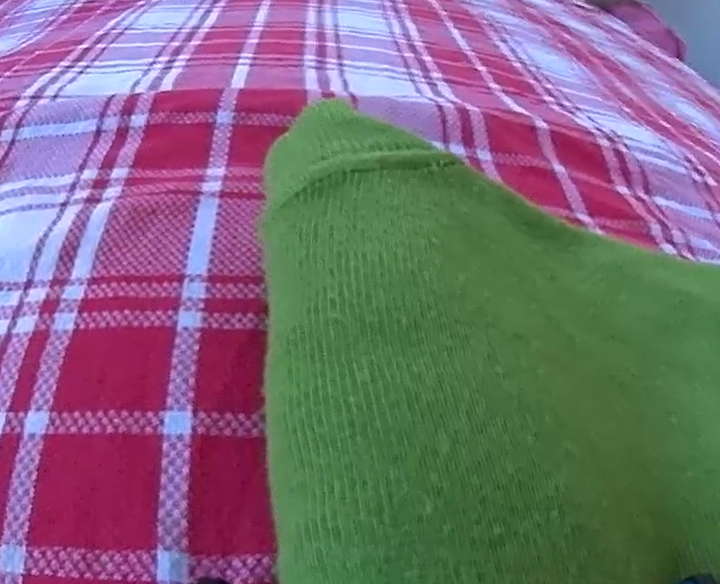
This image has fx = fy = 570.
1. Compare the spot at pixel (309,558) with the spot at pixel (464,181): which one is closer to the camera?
The spot at pixel (309,558)
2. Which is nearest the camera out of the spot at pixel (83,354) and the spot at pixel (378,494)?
The spot at pixel (378,494)
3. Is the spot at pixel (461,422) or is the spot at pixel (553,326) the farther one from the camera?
The spot at pixel (553,326)
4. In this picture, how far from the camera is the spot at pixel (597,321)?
0.138 m
